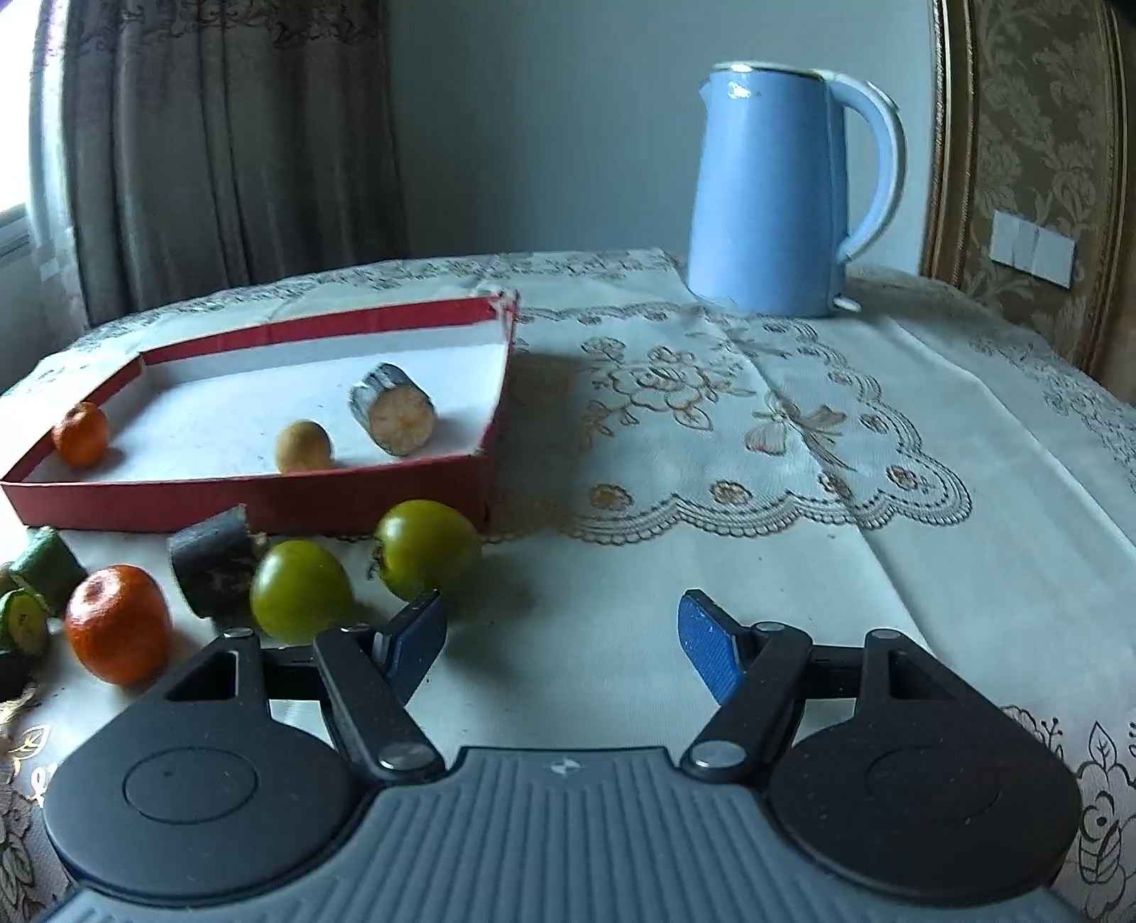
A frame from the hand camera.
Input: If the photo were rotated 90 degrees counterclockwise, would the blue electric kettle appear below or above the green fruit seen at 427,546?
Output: Above.
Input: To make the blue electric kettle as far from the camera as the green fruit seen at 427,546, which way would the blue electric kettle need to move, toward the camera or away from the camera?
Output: Toward the camera.
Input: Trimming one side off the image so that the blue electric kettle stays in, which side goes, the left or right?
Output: Left.
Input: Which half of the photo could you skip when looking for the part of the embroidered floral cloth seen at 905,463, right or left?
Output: Left.
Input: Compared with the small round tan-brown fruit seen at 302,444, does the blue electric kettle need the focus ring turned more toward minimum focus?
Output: No.
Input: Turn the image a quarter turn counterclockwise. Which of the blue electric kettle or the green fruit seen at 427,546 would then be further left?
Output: The blue electric kettle.
